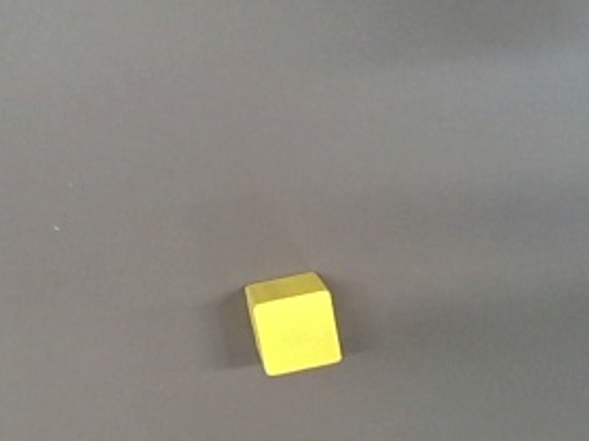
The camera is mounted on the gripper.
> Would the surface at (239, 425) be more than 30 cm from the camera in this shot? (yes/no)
yes
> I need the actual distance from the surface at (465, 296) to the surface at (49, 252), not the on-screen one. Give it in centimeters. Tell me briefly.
Somewhere around 28.7 cm.
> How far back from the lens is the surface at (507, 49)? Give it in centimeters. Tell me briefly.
55.8 cm or so.
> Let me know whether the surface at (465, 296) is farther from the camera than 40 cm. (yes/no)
yes
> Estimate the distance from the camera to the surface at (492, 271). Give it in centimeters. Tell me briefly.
The surface at (492, 271) sits about 58.7 cm away.
